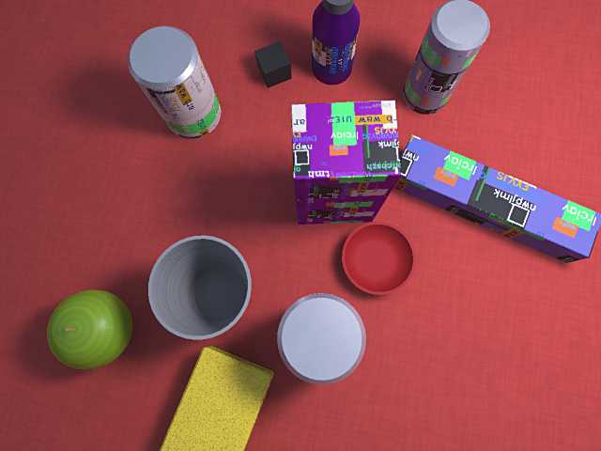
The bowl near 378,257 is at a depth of 0.486 metres.
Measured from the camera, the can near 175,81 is 0.407 metres away.
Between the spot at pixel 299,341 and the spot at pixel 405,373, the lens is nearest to the spot at pixel 299,341.
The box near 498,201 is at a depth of 0.459 metres.
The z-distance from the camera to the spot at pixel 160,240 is 0.499 metres.
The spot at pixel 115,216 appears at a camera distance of 0.506 metres.
